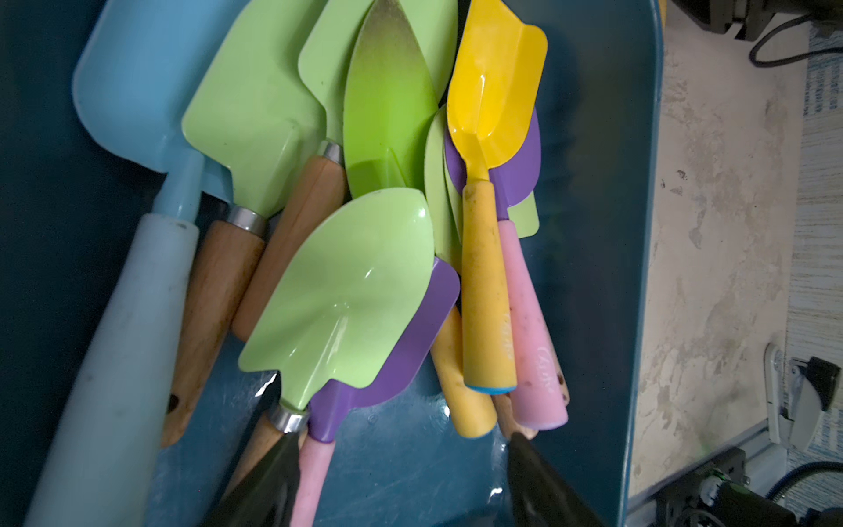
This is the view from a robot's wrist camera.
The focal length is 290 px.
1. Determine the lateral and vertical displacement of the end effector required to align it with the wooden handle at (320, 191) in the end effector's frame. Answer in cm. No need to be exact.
The gripper should go 4 centimeters left and 5 centimeters up.
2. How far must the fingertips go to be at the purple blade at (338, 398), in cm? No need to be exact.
About 7 centimeters from the purple blade at (338, 398).
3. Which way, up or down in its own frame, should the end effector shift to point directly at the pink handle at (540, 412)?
To aim directly at the pink handle at (540, 412), the end effector must shift, in its own frame, down.
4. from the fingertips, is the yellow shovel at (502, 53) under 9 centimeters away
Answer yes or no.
No.
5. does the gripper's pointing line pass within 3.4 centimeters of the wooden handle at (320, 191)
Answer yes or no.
No.
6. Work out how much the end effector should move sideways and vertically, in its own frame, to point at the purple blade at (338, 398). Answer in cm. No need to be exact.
The sideways and vertical offset from the gripper's axis to the purple blade at (338, 398) is 4 centimeters left and 4 centimeters down.
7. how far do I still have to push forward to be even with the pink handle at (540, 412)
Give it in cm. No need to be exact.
Still 3 centimeters.
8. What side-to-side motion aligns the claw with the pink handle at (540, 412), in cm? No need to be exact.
I'd say 6 centimeters right.
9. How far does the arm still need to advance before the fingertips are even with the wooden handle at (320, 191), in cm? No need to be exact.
Looks like 6 centimeters.
